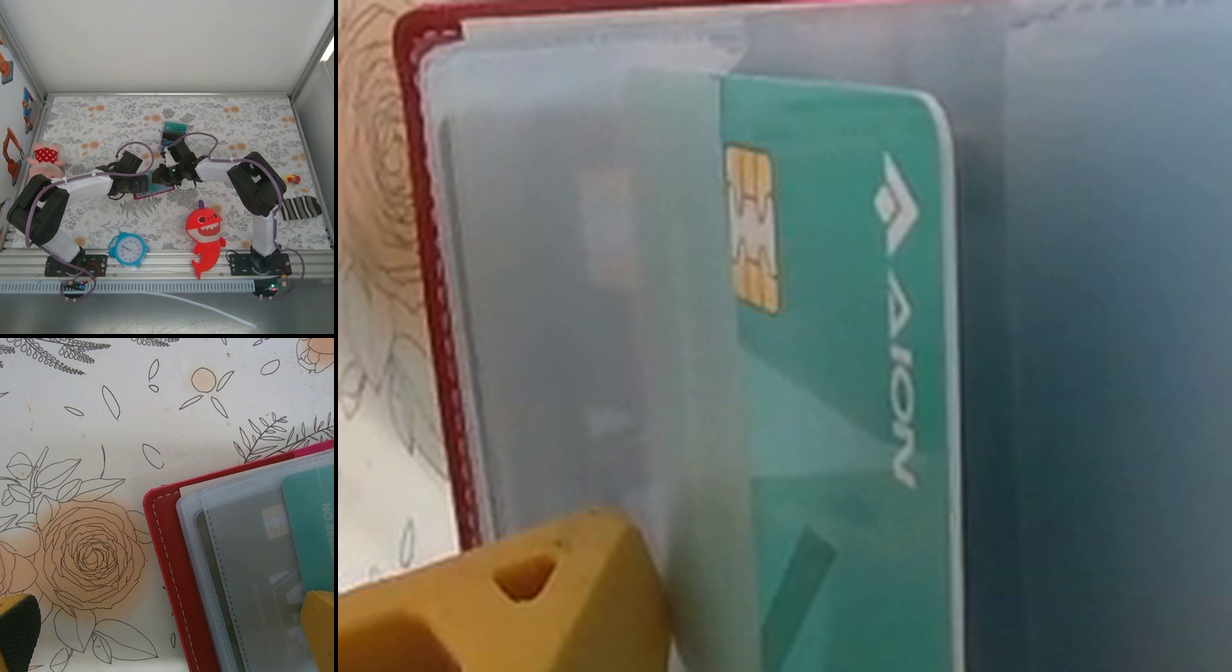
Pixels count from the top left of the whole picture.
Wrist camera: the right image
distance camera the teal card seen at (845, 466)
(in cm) about 9.2 cm
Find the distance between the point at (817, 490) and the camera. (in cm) about 9.6 cm
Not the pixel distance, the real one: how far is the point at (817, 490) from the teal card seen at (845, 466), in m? about 0.005 m
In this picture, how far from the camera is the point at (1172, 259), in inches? about 3.3 in
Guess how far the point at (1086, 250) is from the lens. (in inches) about 3.6 in
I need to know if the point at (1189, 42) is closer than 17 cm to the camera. yes
